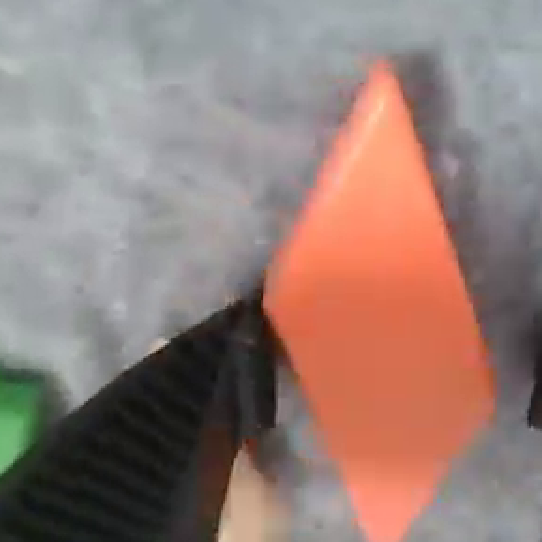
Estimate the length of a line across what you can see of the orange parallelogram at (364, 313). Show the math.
Actual size ≈ 2.4 cm
Opposite edges: (281, 340), (463, 282)
Apparent size = √((463 - 281)² + (340 - 282)²) = 191 px
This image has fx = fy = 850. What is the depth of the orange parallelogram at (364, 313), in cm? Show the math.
Depth = focal length × actual size / apparent size = 850 × 2.4 / 191 = 10.7 cm
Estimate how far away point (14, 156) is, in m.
0.108
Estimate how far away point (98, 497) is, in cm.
8.7
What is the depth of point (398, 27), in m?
0.102
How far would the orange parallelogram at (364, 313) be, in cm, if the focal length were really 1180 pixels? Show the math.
Depth = focal length × actual size / apparent size = 1180 × 2.4 / 191 = 14.8 cm
